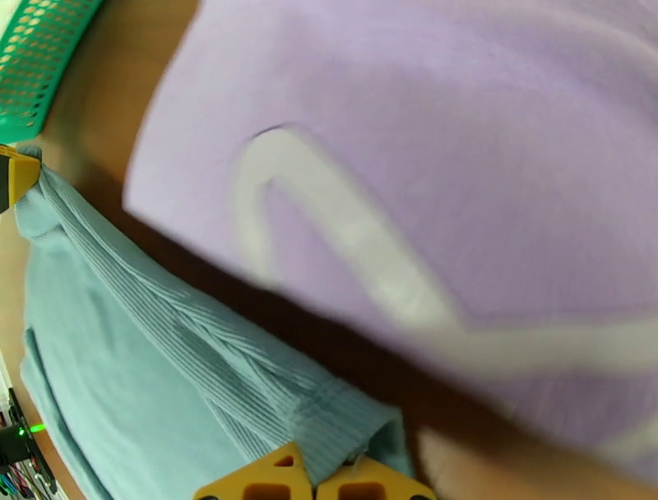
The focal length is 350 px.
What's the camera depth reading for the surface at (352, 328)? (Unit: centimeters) 10.7 cm.
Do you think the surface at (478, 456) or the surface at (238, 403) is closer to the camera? The surface at (478, 456).
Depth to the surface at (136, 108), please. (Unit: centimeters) 15.8 cm.
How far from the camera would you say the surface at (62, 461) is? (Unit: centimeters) 26.9 cm.
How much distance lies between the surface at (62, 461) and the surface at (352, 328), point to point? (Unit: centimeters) 41.6 cm.
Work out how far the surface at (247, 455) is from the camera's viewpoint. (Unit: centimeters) 12.3 cm.
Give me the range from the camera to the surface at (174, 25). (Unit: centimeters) 14.6 cm.
